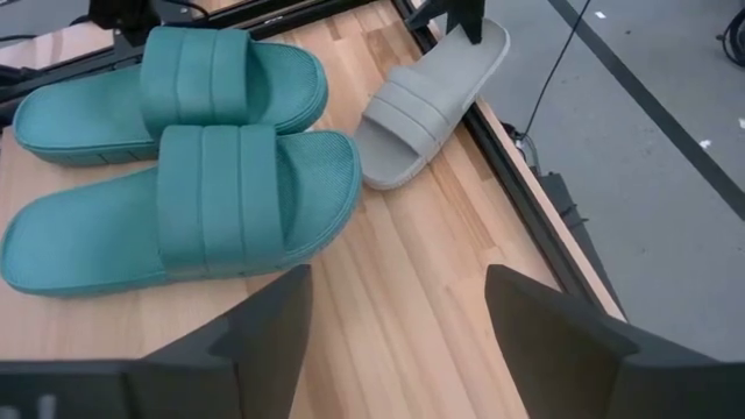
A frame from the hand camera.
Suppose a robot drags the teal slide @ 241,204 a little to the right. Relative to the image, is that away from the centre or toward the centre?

toward the centre

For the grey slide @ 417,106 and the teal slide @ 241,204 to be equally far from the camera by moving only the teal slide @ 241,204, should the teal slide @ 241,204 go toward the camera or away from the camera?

away from the camera

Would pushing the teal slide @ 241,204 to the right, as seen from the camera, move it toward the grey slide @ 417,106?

yes

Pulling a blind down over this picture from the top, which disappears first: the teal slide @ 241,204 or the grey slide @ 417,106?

the grey slide

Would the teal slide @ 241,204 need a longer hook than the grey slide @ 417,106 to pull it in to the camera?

no

